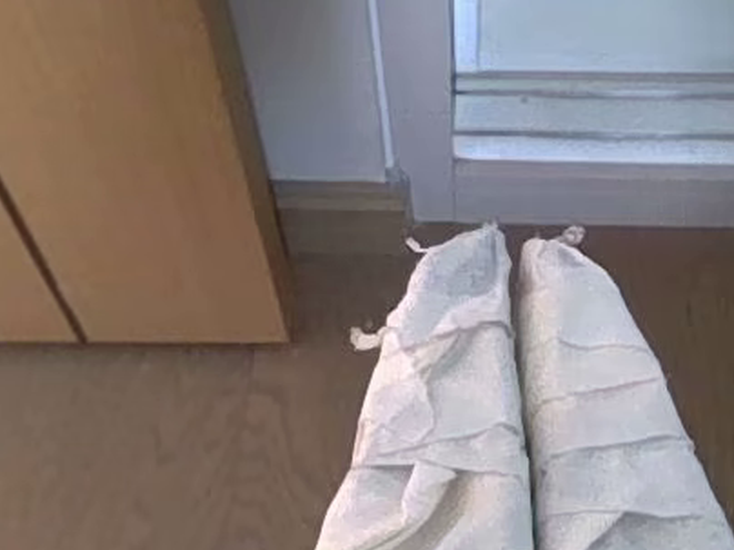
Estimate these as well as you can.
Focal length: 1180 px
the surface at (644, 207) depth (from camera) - 0.914 metres.
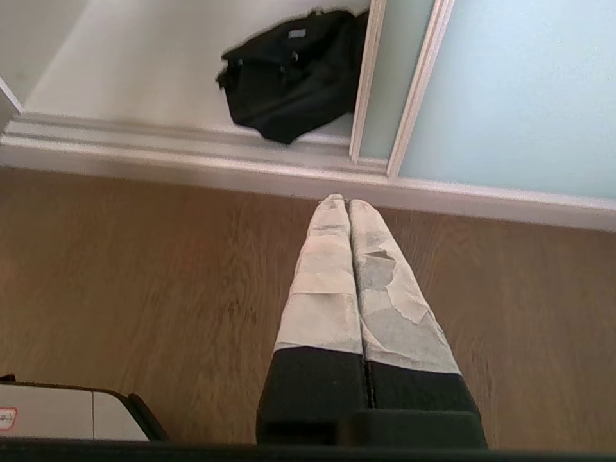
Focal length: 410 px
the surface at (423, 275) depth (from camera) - 0.811 metres.
